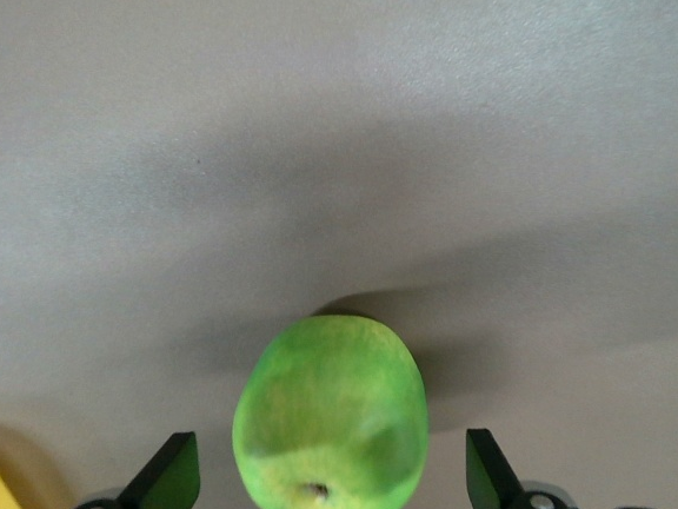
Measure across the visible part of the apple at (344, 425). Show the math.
True span ≈ 7.4 cm
Endpoints: (233, 425), (427, 425)
Span in the image = 427 - 233 = 194 px
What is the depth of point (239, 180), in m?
0.195
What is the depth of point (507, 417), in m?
0.220
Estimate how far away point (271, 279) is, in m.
0.210
